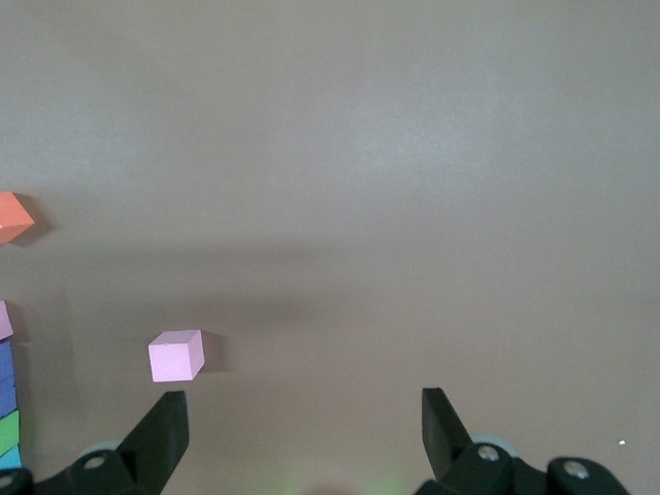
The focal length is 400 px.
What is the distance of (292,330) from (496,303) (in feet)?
1.082

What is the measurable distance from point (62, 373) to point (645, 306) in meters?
0.963

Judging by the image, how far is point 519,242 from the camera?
24.22 inches

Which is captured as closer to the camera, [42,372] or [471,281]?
[471,281]

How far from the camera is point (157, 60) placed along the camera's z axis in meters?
0.589

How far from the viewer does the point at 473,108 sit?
0.586 meters

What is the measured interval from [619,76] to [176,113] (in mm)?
652

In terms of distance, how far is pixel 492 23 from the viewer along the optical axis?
566 mm

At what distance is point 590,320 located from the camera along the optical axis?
0.631m

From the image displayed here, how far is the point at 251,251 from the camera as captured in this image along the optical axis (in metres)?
0.632

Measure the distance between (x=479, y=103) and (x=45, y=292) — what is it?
2.458 ft

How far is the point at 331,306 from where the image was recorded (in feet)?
2.110

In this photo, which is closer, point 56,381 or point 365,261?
point 365,261

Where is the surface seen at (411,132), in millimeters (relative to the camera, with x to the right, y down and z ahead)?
(118, -174, 595)

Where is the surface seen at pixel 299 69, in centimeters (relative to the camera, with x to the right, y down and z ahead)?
(-4.9, -26.4, 58.5)

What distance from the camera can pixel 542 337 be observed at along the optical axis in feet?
2.095
